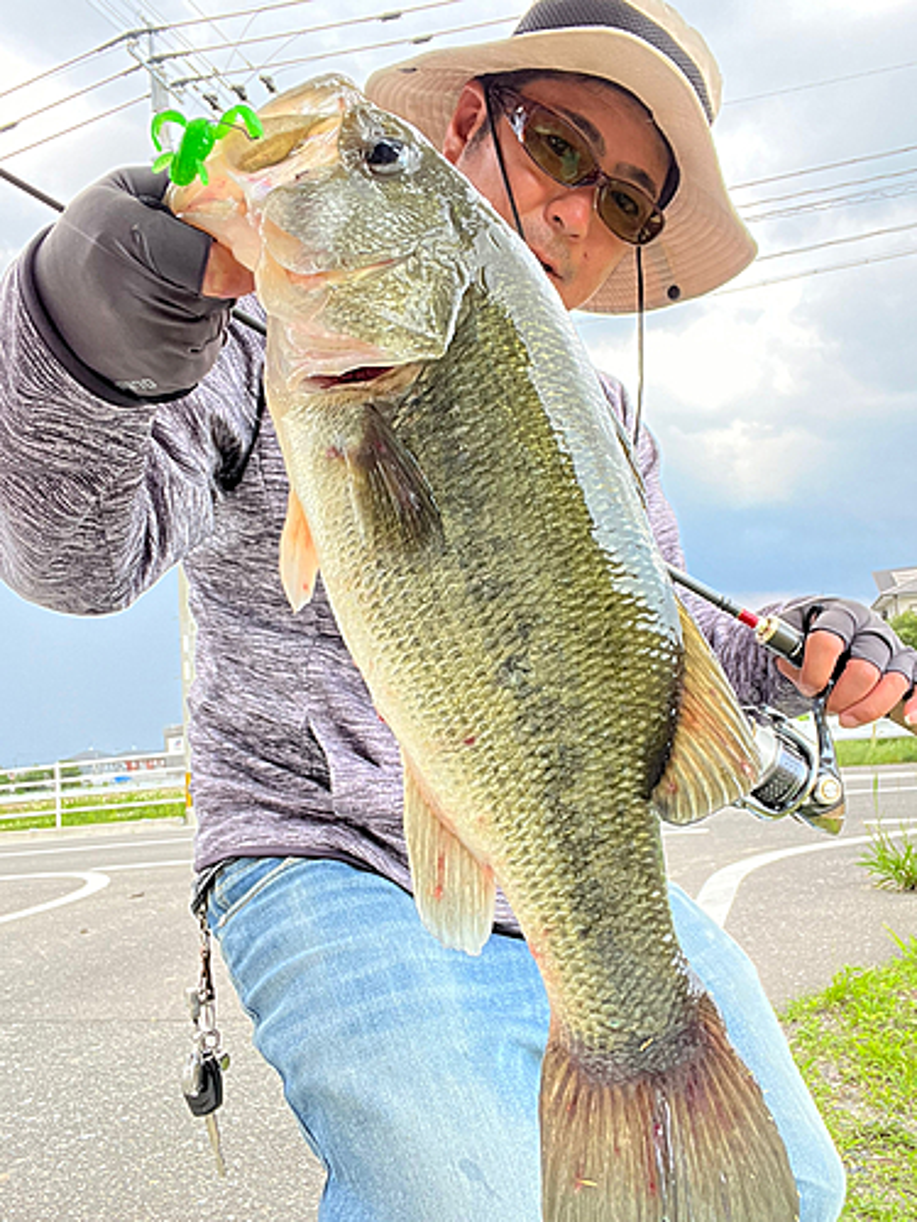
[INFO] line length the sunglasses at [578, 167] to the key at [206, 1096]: 625 millimeters
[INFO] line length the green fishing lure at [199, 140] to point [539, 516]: 219 millimeters
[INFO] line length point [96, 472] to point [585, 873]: 306 millimeters
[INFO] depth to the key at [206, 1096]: 971 millimeters
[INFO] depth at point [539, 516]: 736 millimeters
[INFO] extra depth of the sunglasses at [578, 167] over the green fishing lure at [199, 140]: 366 millimeters
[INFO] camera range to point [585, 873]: 738 millimeters
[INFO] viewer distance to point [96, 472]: 802 millimeters
